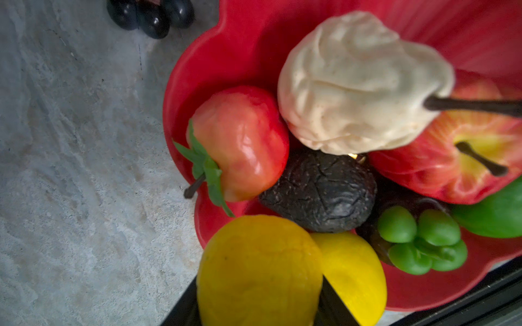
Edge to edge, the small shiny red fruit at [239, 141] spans 2.2 inches.
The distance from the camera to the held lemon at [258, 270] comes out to 2.5 inches.
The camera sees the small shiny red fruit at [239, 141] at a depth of 3.4 inches.
